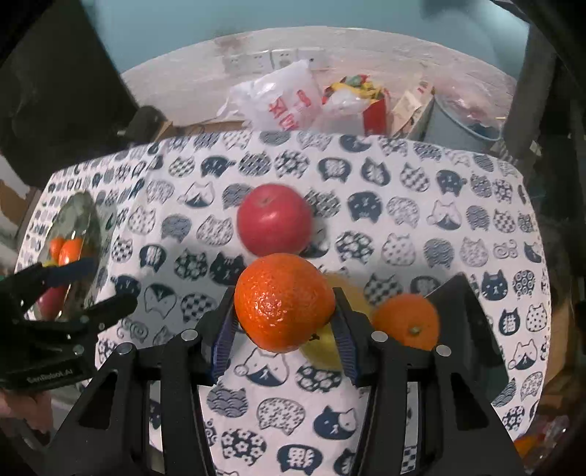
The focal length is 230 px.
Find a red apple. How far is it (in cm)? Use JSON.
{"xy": [273, 219], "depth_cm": 18.1}
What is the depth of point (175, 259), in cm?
23.4
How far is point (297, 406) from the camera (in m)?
0.160
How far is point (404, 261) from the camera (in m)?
0.209
